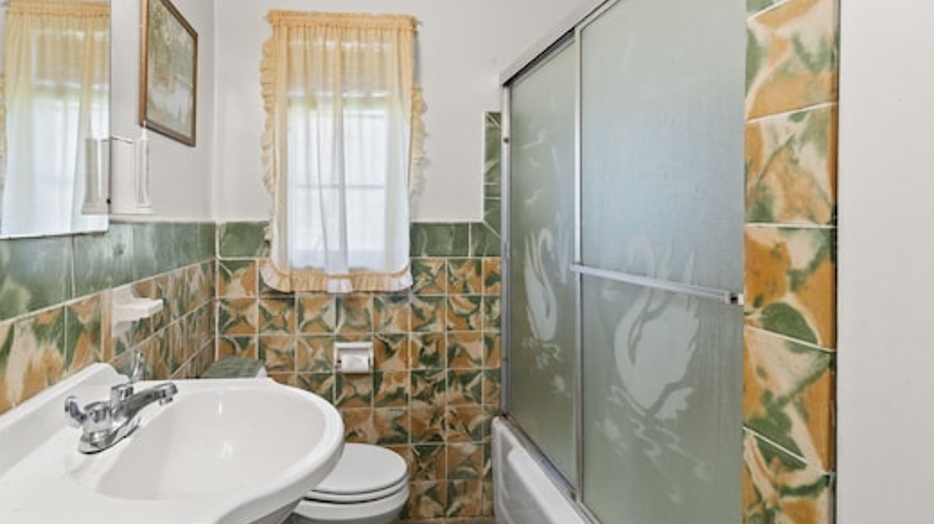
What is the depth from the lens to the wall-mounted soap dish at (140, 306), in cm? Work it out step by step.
Edges: (111, 307), (163, 307)
Physical size parallel to the image plane ~ 12.2 cm
Size in pixels = 163 - 111 = 52 px
Focal length ~ 530 px
Distance = focal length * physical size / size in pixels = 530 * 12.2 / 52 = 124.3 cm
